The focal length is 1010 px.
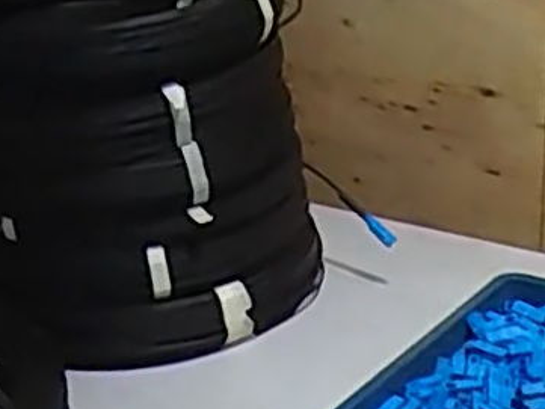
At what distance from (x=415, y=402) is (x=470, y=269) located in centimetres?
20.3

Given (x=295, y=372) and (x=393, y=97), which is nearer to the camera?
(x=295, y=372)

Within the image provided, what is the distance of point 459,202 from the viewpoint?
42.31 inches

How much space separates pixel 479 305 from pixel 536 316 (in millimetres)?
41

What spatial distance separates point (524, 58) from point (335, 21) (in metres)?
0.209

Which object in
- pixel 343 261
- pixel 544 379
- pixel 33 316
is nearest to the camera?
pixel 544 379

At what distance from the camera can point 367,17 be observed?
41.60 inches

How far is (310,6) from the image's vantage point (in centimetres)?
109.1

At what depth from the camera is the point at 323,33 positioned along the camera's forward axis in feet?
3.616

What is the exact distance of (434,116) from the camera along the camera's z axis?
3.470 feet

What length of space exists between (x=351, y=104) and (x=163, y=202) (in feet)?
1.378

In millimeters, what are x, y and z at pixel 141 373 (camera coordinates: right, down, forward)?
(-99, 128, 756)

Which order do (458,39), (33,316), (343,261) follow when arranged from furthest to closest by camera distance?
(458,39), (343,261), (33,316)

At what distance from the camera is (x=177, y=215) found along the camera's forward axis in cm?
74.6

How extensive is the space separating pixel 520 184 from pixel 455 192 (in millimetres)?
69

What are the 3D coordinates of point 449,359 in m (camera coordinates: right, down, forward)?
(0.121, 0.107, 0.704)

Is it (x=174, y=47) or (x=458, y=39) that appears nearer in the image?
(x=174, y=47)

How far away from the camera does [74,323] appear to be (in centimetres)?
74.7

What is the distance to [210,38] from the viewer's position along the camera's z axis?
0.719 m

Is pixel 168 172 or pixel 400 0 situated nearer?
pixel 168 172

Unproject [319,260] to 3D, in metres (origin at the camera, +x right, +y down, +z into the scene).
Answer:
(0.041, 0.049, 0.886)

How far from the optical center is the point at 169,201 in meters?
0.741

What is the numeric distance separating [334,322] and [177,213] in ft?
0.541
